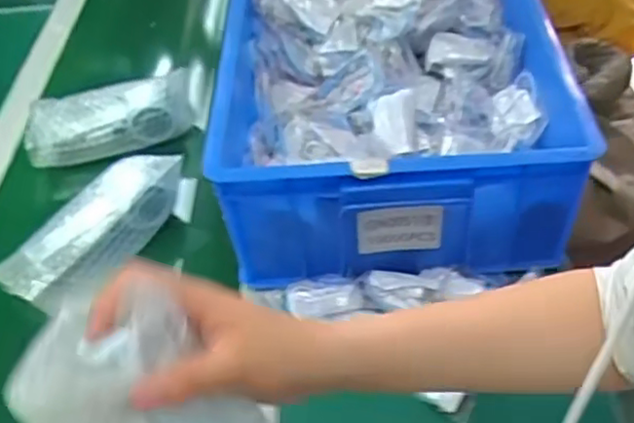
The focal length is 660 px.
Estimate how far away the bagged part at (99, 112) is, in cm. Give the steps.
Endpoints: (23, 140), (190, 102)
Actual size ≈ 21.0 cm
Apparent size = √((190 − 23)² + (140 − 102)²) = 171 px
Distance from the camera = focal length × actual size ÷ apparent size = 660 × 21.0 ÷ 171 = 81.1 cm
